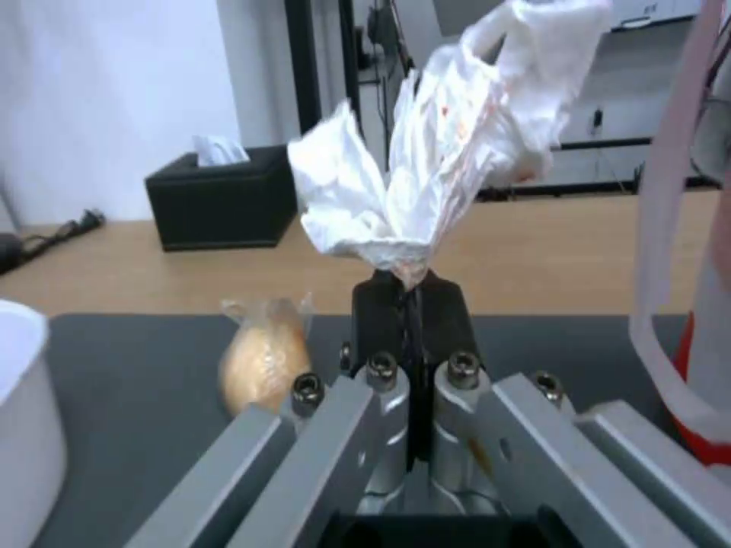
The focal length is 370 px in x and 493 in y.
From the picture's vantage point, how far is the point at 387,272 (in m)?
0.135

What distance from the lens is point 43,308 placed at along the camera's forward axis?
520mm

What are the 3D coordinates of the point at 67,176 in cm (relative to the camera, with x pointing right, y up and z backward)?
(-60.2, 14.4, -74.3)

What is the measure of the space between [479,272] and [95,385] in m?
0.448

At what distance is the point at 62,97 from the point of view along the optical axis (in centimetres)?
68.8

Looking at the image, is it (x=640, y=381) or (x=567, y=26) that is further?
(x=640, y=381)

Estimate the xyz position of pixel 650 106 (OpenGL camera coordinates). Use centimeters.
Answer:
(201.8, 87.1, -258.3)

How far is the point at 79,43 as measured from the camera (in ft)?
2.130

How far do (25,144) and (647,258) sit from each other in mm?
998

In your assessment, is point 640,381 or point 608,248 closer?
point 640,381

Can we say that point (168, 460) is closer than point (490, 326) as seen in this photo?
Yes

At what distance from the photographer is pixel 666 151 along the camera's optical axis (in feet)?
0.470

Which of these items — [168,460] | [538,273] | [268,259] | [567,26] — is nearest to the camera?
[567,26]

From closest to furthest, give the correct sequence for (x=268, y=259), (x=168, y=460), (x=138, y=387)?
(x=168, y=460) < (x=138, y=387) < (x=268, y=259)

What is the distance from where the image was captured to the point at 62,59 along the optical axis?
2.179 feet

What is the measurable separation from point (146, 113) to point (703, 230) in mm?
894

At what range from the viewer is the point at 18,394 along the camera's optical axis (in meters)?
0.240

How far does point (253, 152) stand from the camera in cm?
63.3

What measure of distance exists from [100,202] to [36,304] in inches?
10.84

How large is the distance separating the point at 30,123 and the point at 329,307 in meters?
0.705

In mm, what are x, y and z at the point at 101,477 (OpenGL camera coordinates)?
(-218, -128, -303)

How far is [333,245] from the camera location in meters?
0.118

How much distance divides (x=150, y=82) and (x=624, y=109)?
303.1cm
